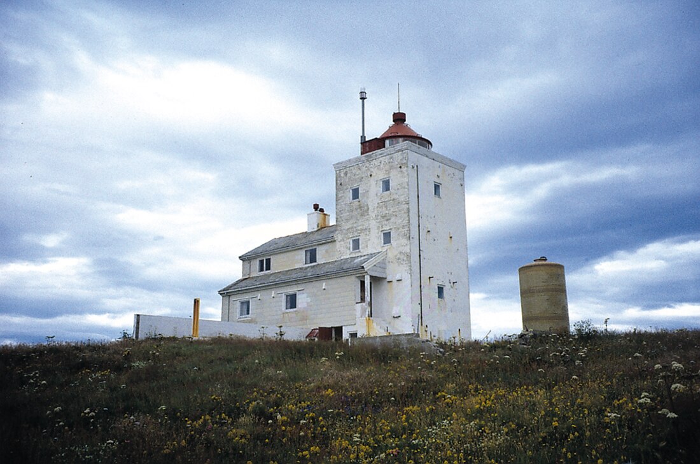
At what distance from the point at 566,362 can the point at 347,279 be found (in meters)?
17.1

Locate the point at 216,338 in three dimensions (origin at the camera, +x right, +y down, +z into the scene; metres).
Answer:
(-5.84, 4.68, 26.55)

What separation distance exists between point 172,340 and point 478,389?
1538cm

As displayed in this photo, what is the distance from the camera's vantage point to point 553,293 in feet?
89.8

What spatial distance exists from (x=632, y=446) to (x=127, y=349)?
1820cm

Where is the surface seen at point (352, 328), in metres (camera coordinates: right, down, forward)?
(0.15, 5.19, 32.50)

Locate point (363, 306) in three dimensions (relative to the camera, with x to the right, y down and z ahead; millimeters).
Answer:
(692, 3950, 32156)

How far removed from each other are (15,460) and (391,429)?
6.73 m

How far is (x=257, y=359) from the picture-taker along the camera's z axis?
66.7 feet

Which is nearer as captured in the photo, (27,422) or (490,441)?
(490,441)

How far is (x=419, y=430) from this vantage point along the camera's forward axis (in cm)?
1173

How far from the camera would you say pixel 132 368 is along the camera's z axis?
19547mm

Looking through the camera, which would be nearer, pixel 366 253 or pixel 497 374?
pixel 497 374

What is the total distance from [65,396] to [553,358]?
1349 centimetres

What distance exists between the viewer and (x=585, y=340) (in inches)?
876

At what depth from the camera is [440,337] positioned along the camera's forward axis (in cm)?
3322

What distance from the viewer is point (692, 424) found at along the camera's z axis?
31.4ft

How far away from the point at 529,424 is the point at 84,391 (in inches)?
452

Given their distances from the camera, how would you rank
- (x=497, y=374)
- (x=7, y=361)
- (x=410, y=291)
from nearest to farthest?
(x=497, y=374), (x=7, y=361), (x=410, y=291)

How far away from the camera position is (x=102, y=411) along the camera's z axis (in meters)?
14.1

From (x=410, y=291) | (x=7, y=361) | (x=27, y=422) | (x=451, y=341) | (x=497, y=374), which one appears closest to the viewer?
(x=27, y=422)

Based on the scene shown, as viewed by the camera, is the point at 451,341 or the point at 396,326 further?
the point at 396,326

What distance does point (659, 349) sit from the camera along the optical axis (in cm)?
1852
